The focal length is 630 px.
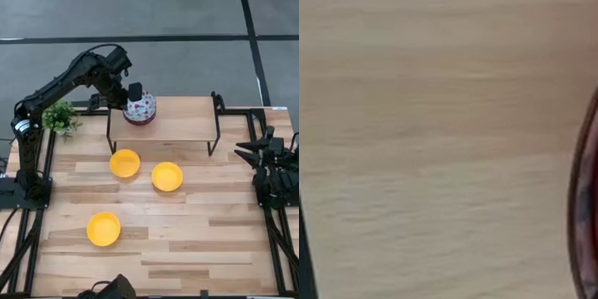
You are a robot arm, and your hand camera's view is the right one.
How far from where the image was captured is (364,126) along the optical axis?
0.514 ft

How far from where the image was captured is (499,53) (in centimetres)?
15.4

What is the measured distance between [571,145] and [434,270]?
48 mm

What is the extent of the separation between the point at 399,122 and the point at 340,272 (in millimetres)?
41

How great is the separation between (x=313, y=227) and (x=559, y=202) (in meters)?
0.06

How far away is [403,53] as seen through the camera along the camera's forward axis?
0.15 m

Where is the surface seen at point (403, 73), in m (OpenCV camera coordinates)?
(-0.009, -0.017, 0.154)

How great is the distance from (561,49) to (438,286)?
0.226 ft

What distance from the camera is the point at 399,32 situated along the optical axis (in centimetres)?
15.1

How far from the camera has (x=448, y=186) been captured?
16.3cm

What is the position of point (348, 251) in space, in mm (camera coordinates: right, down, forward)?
(-23, 25, 165)

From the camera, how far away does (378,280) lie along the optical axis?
168mm

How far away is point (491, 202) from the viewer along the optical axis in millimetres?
165

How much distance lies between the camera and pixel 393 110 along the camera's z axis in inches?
6.15

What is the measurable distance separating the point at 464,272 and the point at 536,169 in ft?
0.11

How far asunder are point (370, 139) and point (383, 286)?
0.126 ft

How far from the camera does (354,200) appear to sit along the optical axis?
0.16 meters

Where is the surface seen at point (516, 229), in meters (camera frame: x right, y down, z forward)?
(0.018, 0.021, 0.168)
